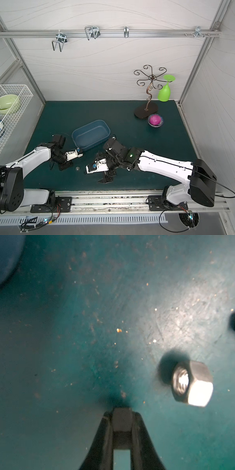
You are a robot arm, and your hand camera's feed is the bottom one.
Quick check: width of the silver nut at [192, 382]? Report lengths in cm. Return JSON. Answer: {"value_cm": 2.4}
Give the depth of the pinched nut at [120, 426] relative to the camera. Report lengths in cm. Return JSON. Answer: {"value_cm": 7.8}
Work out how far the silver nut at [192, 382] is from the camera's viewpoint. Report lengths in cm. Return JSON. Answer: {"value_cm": 7.4}
